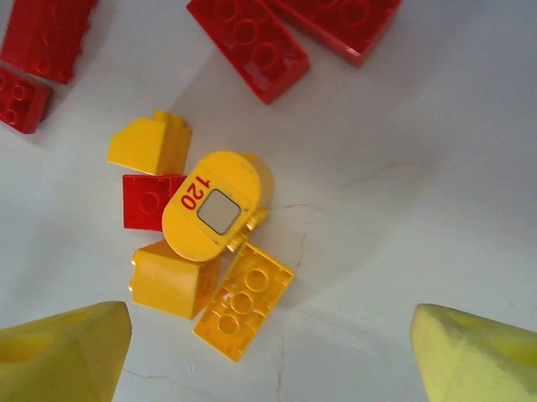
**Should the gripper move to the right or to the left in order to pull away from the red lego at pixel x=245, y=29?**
Right

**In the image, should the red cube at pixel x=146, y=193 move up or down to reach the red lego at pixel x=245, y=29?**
Up

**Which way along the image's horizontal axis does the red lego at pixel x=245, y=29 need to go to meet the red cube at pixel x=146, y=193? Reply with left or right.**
Left

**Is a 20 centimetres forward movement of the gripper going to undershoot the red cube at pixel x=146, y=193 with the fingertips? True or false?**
False

